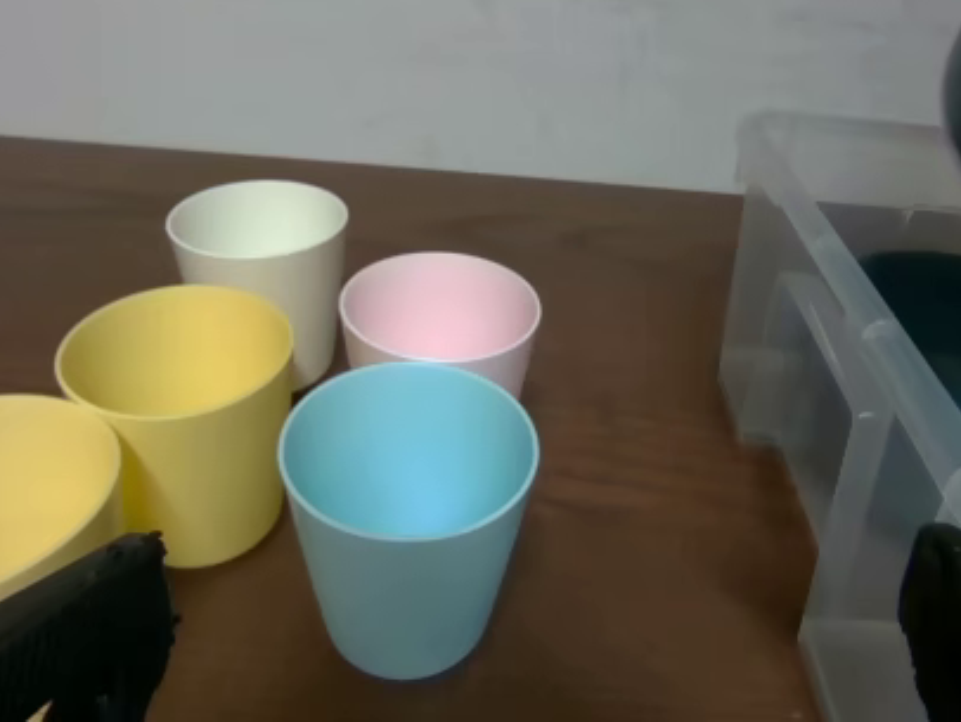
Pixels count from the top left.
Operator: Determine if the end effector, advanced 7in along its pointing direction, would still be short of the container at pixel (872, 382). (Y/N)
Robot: N
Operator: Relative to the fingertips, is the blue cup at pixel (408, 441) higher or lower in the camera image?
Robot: higher
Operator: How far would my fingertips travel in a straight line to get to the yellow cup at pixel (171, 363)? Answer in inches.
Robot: 10.3in
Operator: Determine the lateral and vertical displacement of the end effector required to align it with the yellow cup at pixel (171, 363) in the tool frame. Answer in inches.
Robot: left by 5.6in; down by 3.5in
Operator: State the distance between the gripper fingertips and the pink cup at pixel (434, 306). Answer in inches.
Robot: 11.0in
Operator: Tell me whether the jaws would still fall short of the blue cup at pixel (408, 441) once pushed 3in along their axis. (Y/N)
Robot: Y
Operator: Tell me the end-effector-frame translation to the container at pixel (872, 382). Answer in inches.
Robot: right by 4.2in; down by 2.0in; forward by 4.9in
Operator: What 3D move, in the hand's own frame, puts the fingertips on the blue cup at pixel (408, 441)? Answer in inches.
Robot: left by 1.6in; down by 3.8in; forward by 6.2in
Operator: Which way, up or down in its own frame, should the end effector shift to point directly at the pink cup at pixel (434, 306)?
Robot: down
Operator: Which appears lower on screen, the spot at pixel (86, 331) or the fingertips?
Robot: the fingertips
